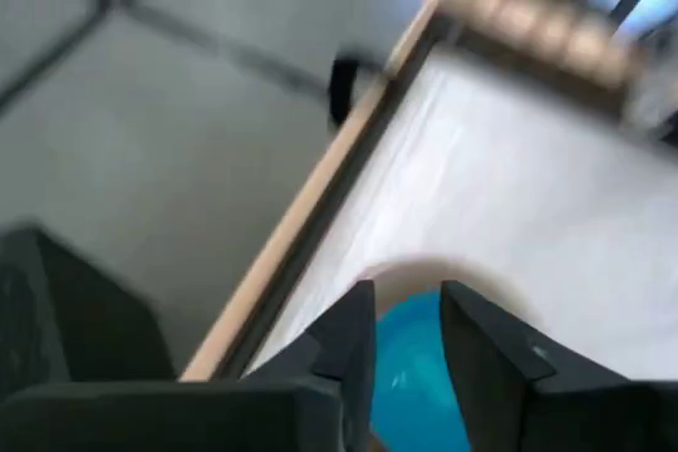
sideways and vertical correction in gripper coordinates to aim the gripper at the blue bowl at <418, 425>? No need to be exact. Right by 0.02 metres, down by 0.17 metres.
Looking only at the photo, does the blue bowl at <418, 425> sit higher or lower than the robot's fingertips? Lower.
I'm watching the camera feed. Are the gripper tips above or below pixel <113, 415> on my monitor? Above.
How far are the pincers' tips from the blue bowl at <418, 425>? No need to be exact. Roughly 0.21 metres.
